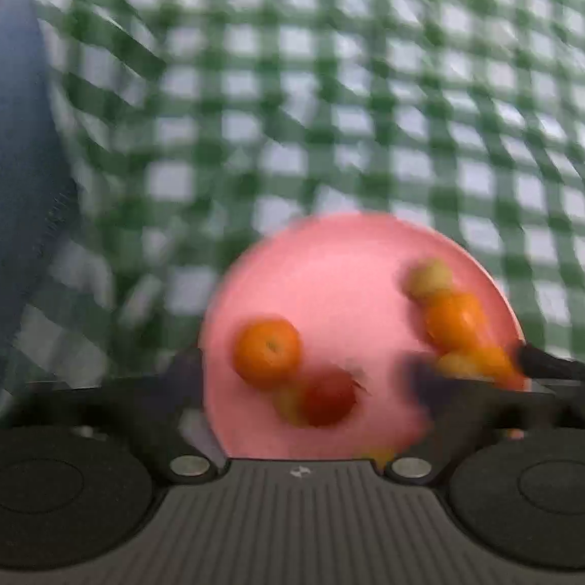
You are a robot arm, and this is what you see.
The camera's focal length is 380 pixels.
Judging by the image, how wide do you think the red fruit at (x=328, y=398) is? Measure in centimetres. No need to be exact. About 3 centimetres.
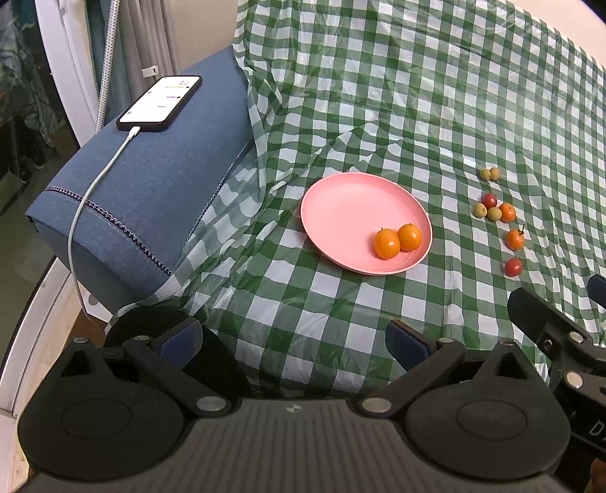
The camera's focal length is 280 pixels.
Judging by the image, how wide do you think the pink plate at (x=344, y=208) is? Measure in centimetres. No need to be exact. About 20 centimetres.
